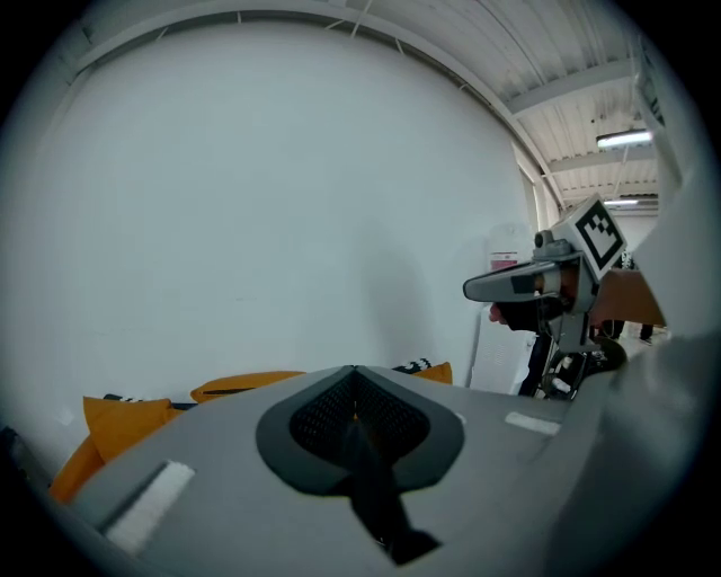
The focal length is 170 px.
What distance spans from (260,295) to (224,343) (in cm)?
20.8

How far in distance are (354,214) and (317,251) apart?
0.204 meters

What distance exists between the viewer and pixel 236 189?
451 millimetres

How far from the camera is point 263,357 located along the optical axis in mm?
517

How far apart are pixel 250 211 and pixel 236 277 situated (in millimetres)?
224

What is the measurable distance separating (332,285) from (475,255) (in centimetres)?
90.1

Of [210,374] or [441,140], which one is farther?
[441,140]

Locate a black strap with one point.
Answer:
(381, 507)

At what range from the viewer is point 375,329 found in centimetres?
68.2

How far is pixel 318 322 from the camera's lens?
0.590 m

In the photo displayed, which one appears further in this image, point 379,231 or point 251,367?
point 379,231

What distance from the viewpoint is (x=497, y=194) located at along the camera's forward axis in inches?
41.46

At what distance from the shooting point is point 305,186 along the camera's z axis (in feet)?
1.784

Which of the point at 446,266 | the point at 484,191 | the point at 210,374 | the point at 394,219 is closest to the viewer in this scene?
the point at 210,374

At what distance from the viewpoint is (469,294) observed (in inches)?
6.74

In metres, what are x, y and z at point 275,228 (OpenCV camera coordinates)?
(-0.281, -0.193, 0.516)

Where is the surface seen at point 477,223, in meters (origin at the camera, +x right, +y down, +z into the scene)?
(0.751, -0.401, 0.931)

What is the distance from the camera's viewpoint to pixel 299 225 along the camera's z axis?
54.6cm
